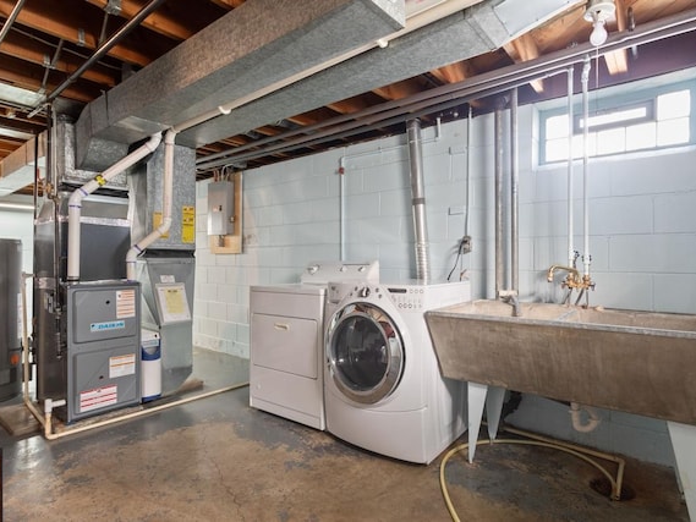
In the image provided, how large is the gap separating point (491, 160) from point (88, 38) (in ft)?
8.18

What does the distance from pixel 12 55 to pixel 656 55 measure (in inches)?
144

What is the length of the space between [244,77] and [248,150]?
6.48ft

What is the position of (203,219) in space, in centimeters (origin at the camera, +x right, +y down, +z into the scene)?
(-184, -53, 516)

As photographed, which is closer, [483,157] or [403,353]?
[403,353]

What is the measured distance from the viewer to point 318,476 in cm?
211

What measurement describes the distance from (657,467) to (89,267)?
13.2 feet

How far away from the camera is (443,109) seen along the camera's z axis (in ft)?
9.15

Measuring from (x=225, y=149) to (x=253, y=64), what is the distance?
2.46 meters

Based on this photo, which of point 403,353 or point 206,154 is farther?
point 206,154

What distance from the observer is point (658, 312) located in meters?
2.09

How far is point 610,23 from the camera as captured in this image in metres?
1.99

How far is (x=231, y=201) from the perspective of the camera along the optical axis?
4543 mm

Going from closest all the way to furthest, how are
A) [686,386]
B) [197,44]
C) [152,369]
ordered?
[686,386] < [197,44] < [152,369]

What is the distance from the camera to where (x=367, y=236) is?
345cm

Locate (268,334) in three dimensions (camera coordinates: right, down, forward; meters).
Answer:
(-0.57, 0.53, 2.89)

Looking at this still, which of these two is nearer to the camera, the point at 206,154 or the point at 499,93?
the point at 499,93

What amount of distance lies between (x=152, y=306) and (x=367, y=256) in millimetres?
1796

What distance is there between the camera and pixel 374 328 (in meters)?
2.33

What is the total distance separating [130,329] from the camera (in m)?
2.93

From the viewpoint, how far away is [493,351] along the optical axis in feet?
6.25

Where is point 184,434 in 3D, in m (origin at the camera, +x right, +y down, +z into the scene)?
(-1.06, 1.13, 2.62)

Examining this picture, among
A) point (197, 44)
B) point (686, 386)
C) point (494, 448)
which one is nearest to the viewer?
point (686, 386)
